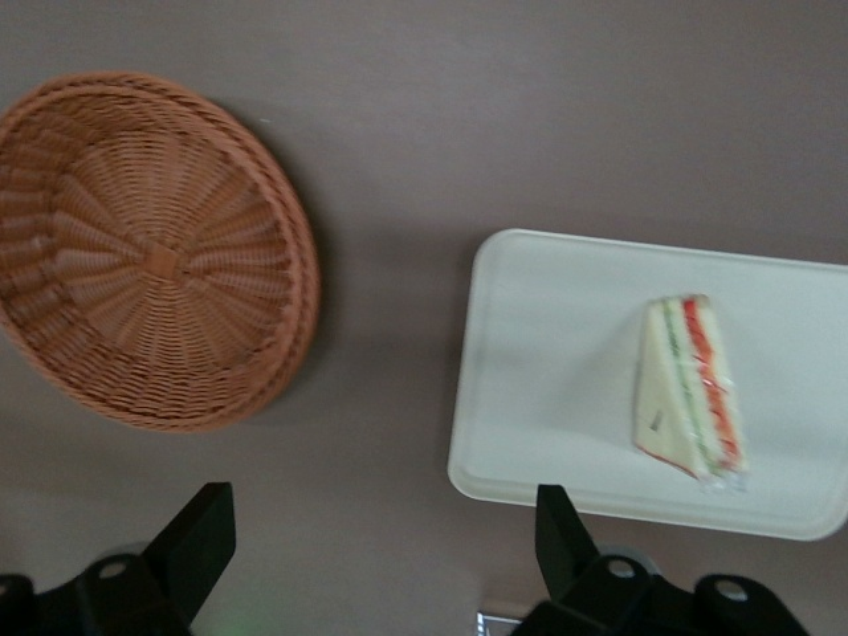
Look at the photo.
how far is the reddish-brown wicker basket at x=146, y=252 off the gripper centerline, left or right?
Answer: About 23 centimeters left.
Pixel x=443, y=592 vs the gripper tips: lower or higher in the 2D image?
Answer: Pixel x=443, y=592 is lower in the 2D image.
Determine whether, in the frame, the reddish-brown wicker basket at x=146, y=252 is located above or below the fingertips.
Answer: The reddish-brown wicker basket at x=146, y=252 appears above the fingertips in the frame.
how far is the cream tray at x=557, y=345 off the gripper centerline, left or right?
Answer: About 13 centimeters right.
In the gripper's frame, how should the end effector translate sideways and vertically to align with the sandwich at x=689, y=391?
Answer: The gripper should go 22 centimeters right and 4 centimeters down.
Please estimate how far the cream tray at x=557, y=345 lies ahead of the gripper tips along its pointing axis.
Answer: It's 29 centimeters.
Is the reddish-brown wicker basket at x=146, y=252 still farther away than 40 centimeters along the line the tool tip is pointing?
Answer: no
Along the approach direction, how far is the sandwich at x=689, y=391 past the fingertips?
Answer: Roughly 23 centimeters ahead of the tips.
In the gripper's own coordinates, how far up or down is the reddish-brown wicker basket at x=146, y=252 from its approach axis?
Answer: You'd move 7 centimeters up.
